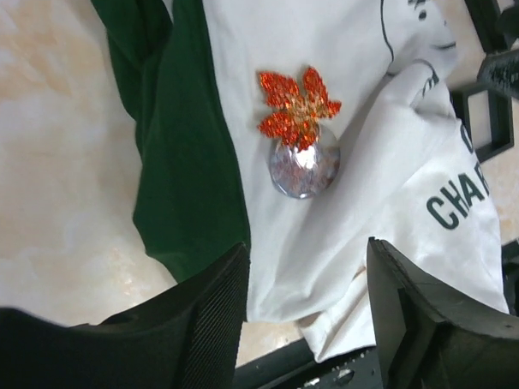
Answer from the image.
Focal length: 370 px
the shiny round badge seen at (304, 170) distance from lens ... 8.2 inches.
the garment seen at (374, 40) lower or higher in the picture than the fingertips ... Higher.
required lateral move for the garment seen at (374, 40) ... Right.
